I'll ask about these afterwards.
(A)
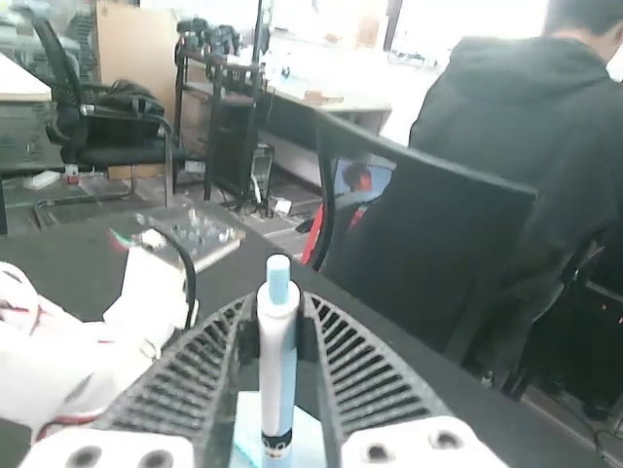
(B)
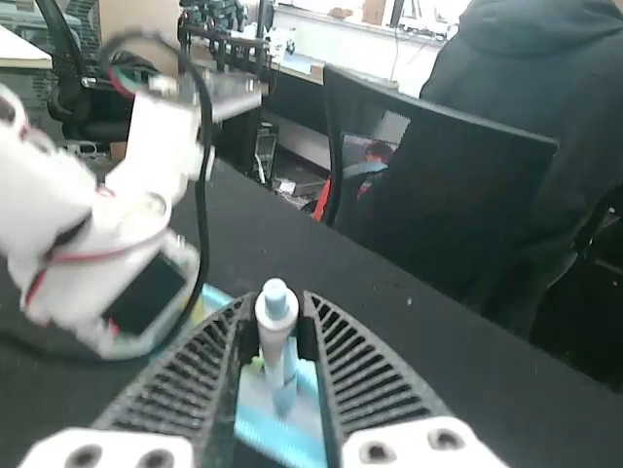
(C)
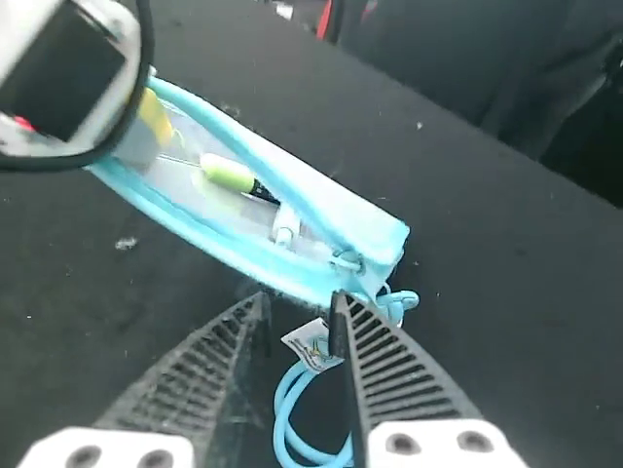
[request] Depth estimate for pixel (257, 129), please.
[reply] 0.38 metres
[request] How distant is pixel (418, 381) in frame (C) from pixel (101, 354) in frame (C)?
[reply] 0.20 metres
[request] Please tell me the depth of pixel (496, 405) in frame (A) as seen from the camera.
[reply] 0.47 metres
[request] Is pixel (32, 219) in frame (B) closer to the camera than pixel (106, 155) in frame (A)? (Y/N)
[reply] Y
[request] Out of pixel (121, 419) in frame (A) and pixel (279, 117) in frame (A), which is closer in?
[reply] pixel (121, 419) in frame (A)
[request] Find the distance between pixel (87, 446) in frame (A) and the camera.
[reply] 0.07 metres
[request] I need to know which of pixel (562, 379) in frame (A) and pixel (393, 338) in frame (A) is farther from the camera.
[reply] pixel (562, 379) in frame (A)
